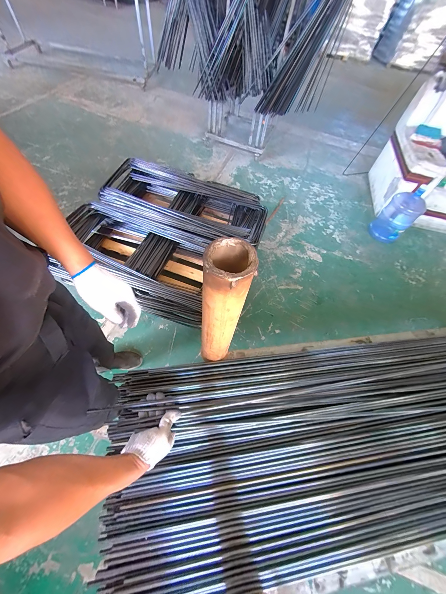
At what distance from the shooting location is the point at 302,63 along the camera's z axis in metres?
1.889

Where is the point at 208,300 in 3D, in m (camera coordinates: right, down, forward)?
(-0.028, 0.007, 0.430)

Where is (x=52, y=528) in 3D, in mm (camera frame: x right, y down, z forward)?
(-235, 319, 308)

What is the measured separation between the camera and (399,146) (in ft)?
5.578

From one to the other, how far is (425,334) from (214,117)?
8.449 ft

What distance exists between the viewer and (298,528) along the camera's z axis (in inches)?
22.46

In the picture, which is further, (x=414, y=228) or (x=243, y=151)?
(x=243, y=151)

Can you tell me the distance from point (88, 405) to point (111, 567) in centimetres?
35.0

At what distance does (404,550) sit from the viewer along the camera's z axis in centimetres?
56.2

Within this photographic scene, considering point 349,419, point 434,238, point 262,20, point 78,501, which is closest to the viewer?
point 78,501

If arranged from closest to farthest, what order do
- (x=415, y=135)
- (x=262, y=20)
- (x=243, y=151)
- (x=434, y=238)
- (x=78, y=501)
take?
1. (x=78, y=501)
2. (x=262, y=20)
3. (x=415, y=135)
4. (x=434, y=238)
5. (x=243, y=151)

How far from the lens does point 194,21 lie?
1629mm

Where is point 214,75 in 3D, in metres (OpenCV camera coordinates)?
(-0.069, -1.813, 1.830)

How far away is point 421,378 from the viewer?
0.757 metres

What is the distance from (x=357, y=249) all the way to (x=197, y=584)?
2.022m

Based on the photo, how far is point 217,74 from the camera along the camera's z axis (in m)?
1.806

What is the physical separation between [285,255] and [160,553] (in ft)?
5.456

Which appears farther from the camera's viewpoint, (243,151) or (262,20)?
(243,151)

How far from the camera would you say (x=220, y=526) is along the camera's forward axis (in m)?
0.562

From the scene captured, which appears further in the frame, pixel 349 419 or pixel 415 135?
pixel 415 135

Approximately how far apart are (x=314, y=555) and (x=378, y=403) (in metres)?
0.436

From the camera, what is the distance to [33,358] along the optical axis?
1.293ft

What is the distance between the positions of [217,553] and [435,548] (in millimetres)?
559
